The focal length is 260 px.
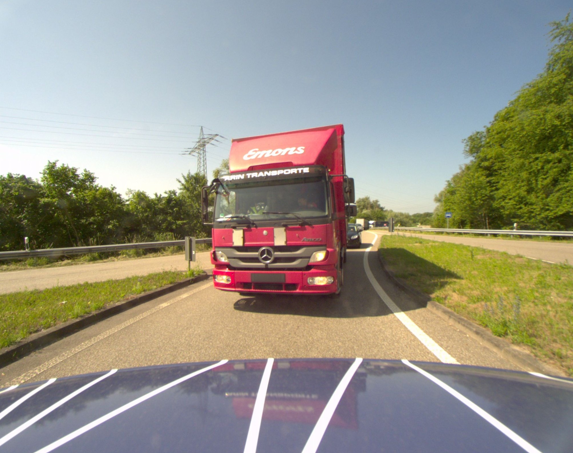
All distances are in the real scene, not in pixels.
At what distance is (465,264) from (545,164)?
23961 mm

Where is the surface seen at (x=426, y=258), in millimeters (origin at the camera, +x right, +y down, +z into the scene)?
(5405, 1237, 10554)

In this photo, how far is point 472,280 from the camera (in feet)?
22.1

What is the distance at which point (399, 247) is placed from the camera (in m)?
14.7

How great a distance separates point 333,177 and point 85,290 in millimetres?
6705

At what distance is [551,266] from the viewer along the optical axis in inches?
349

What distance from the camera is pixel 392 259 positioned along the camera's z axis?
1066 cm

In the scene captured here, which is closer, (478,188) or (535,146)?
(535,146)

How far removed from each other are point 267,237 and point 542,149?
32.2 metres

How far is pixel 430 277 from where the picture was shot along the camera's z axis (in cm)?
703

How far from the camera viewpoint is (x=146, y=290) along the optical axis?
6181 mm

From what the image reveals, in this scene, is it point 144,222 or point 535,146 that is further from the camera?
point 535,146

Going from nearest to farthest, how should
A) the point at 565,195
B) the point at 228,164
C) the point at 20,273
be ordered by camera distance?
the point at 228,164, the point at 20,273, the point at 565,195

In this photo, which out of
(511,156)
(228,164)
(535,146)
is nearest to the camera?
(228,164)

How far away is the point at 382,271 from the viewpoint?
8671mm

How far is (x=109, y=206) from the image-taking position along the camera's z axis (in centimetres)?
1747

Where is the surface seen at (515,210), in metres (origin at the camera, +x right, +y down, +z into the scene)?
(24.85, -1.70, 30.10)

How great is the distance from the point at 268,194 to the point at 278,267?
205 cm

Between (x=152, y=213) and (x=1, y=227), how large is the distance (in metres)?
8.63

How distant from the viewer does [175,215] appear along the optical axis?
78.5 ft

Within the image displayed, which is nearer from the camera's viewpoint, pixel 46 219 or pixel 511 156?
pixel 46 219

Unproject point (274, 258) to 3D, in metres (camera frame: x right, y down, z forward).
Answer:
(-0.21, 0.52, 4.17)

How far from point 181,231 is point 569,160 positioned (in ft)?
105
